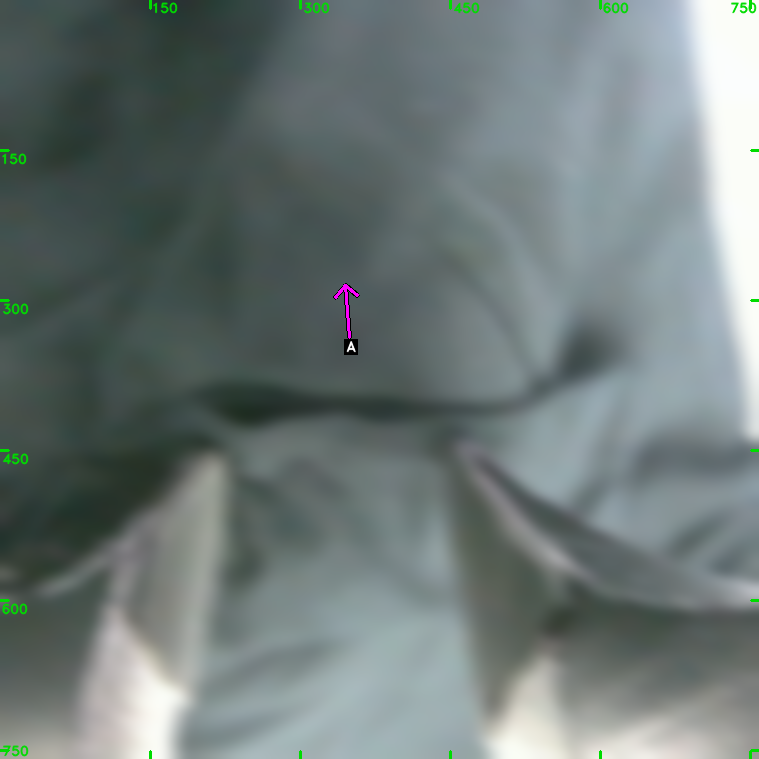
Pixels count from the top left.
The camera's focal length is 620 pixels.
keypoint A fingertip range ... 4.2 cm
